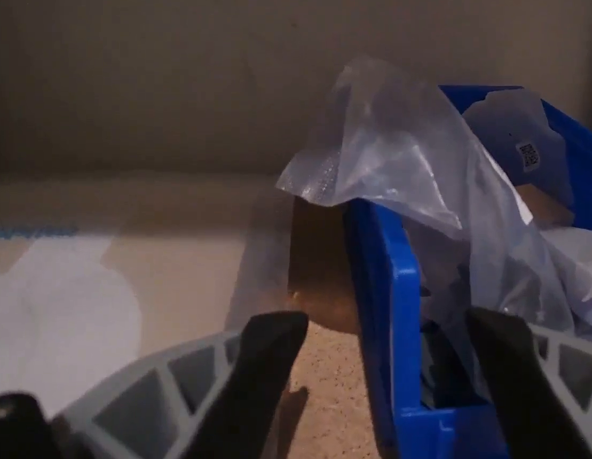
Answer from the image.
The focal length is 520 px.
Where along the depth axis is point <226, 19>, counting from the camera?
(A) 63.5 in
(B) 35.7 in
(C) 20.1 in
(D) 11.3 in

(D) 11.3 in

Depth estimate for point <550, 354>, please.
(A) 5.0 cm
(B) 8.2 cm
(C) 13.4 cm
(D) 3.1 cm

(B) 8.2 cm

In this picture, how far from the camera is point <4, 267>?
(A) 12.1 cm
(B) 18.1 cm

(B) 18.1 cm

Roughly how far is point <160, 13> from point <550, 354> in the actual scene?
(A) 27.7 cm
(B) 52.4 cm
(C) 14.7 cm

(A) 27.7 cm

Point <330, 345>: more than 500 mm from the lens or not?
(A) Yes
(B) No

(B) No

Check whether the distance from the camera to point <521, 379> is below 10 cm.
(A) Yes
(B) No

(A) Yes

